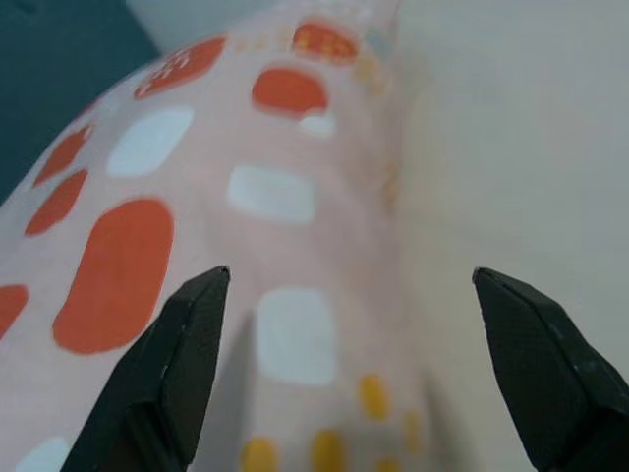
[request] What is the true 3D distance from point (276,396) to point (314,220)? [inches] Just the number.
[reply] 3.5
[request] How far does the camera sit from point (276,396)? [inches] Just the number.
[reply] 5.7
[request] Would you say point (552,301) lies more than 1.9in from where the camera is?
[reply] Yes
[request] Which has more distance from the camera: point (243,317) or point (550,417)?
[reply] point (243,317)
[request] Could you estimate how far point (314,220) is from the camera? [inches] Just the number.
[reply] 7.9
